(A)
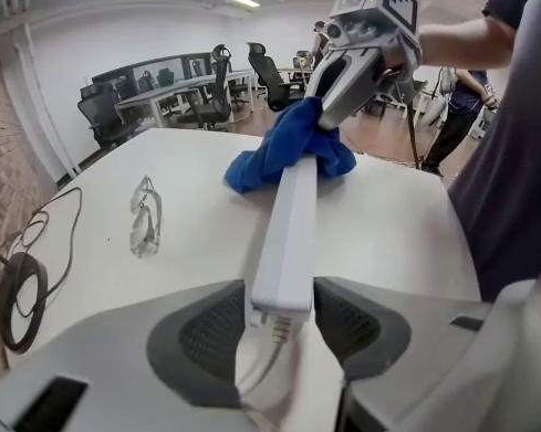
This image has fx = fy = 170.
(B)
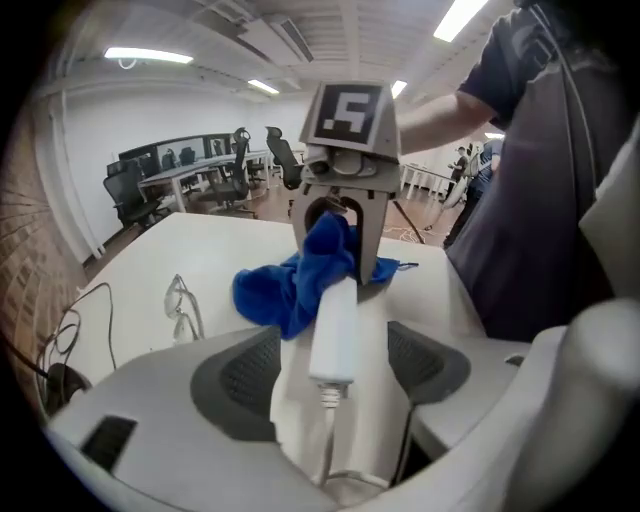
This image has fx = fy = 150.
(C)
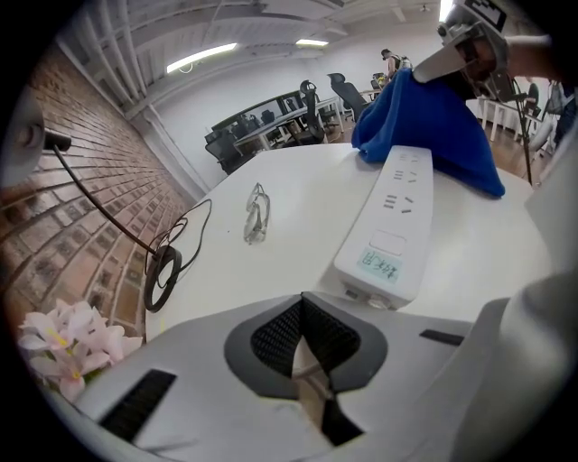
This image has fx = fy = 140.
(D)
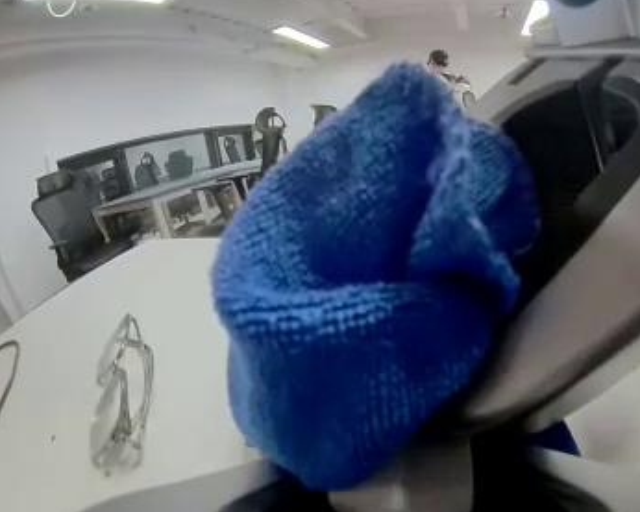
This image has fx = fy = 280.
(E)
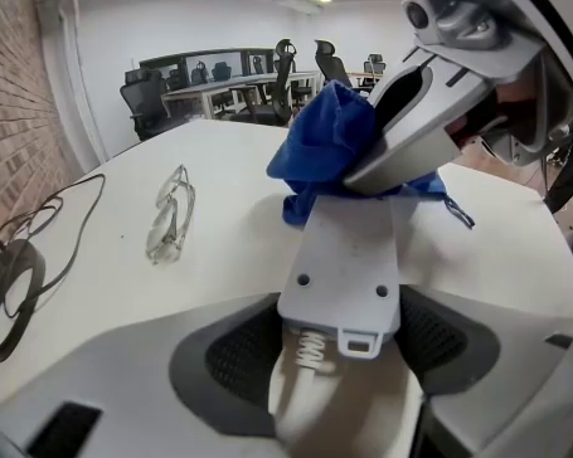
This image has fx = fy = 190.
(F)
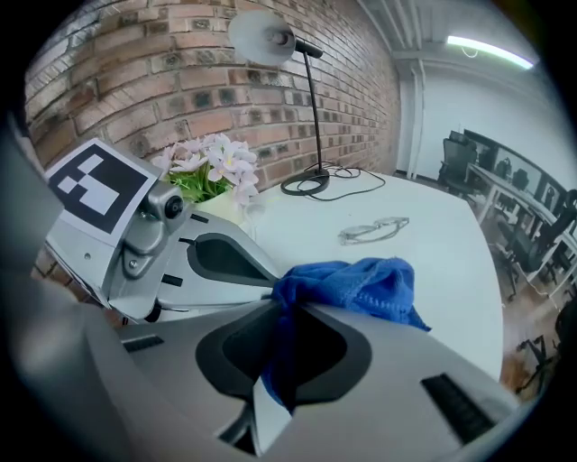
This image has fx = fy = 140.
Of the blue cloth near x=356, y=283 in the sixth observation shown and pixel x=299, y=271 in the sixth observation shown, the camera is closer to the blue cloth near x=356, y=283 in the sixth observation shown.
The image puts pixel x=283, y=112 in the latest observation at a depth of 37 cm.
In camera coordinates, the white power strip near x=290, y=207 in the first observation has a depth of 13 cm.
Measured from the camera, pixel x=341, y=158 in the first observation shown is 19 cm away.
